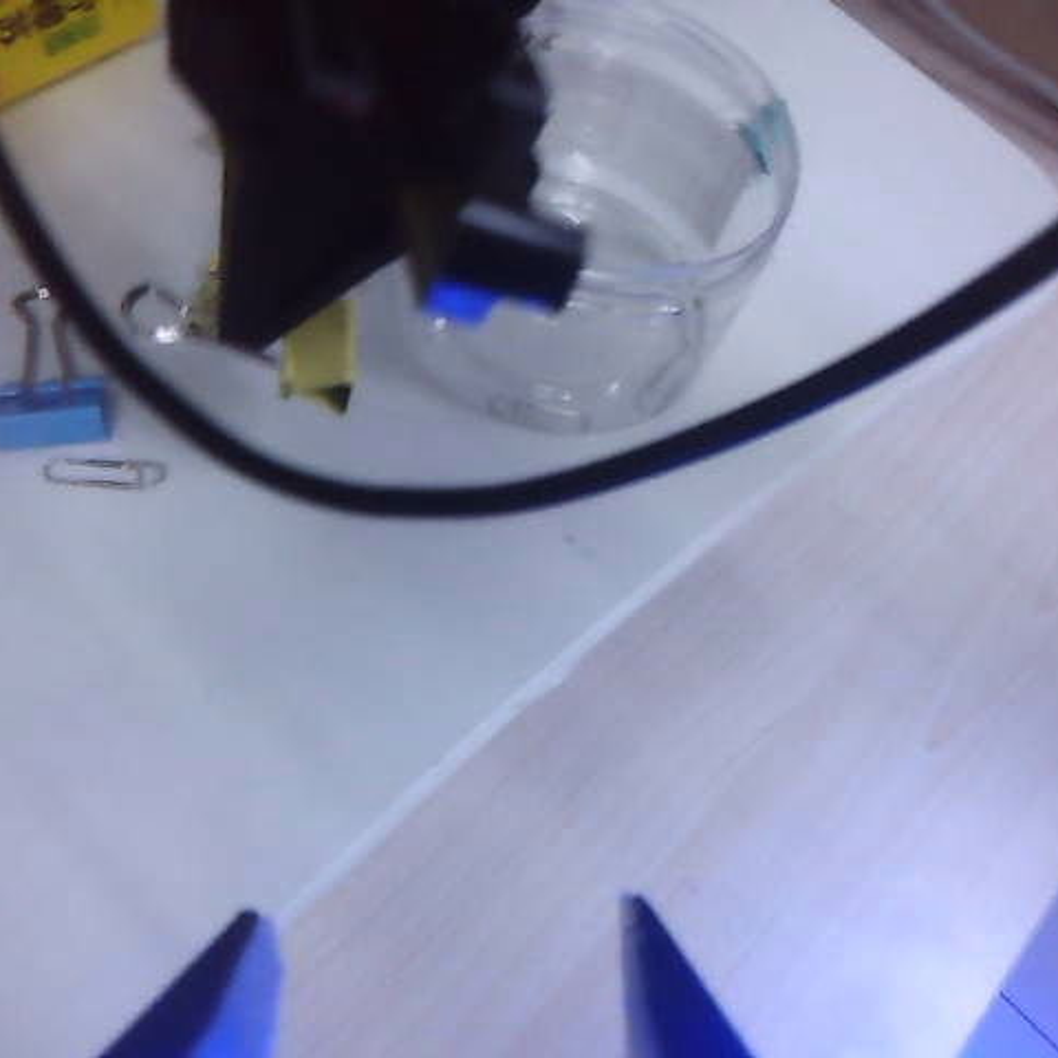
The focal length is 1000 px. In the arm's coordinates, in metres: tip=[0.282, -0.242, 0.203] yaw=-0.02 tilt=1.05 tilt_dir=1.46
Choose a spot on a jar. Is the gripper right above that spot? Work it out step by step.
Jar: at (682, 221)
Where the gripper would land: (390, 1040)
Offset right in the image ≈ 0.070 m
Offset up in the image ≈ 0.243 m
Image right, in the arm's axes = (cos(yaw), sin(yaw)) = (cos(-0.02), sin(-0.02)) = (1.000, -0.020)
Image up, in the arm's axes = (-sin(yaw), cos(yaw)) = (0.020, 1.000)
Move = offset right × image right + offset up × image up = 0.070 × (1.000, -0.020) + 0.243 × (0.020, 1.000) = (0.075, 0.242) m
New position = tip + move = (0.282, -0.242) + (0.075, 0.242) = (0.357, 0.000) m
Length of the move = √(0.075² + 0.242²) = 0.253 m
Lined up (within 0.02 m)? 0.253 ≥ 0.02, so no
